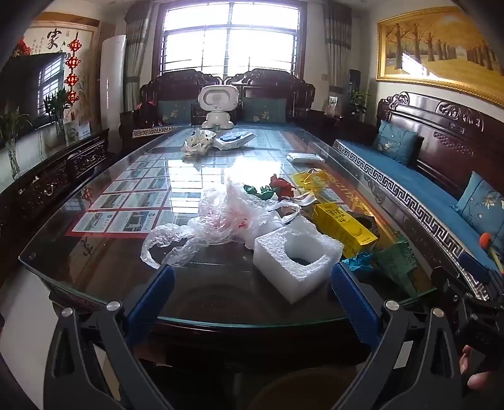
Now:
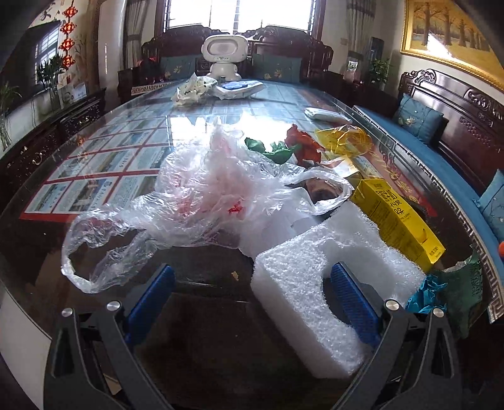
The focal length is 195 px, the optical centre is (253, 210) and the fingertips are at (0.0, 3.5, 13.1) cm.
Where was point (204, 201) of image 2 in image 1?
[226, 220]
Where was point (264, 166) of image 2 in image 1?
[256, 202]
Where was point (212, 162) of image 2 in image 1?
[228, 201]
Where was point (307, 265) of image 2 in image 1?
[277, 241]
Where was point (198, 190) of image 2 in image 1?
[222, 215]
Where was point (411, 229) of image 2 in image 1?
[348, 229]
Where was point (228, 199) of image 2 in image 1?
[238, 219]
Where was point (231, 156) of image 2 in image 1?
[239, 197]
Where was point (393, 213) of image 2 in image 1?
[336, 222]
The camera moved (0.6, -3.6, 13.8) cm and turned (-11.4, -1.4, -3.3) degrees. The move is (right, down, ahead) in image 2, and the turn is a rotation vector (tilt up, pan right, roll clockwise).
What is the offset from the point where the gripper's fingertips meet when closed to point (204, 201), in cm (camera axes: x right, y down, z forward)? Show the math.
Same point in image 1: (226, 220)
Lens distortion: too large to triangulate
Estimated depth ≈ 14.3 cm
Right of the camera = (x - centre x) * depth / focal length = (204 - 253) * 14.3 / 195 = -3.6 cm
Down from the camera = (y - centre y) * depth / focal length = (201 - 210) * 14.3 / 195 = -0.7 cm
Offset = (right, down, depth) - fingertips = (-3.6, -0.7, 14.3) - (0.0, 3.5, 13.1) = (-3.6, -4.2, 1.2) cm
If I closed now, would that point be between the fingertips? no
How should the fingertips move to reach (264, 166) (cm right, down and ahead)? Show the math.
Same point in image 1: (256, 202)
Lens distortion: small
Without the rotation = (256, 202) rotated by (11.4, 1.4, 3.3) degrees = (263, 163)
Disparity in y = 163 - 166 = -3 px, too small to triangulate
Estimated depth ≈ 15.4 cm
Right of the camera = (x - centre x) * depth / focal length = (264 - 253) * 15.4 / 195 = 0.9 cm
Down from the camera = (y - centre y) * depth / focal length = (166 - 210) * 15.4 / 195 = -3.5 cm
Offset = (right, down, depth) - fingertips = (0.9, -3.5, 15.4) - (0.0, 3.5, 13.1) = (0.9, -7.0, 2.3) cm
If I closed now, would that point be between the fingertips? no
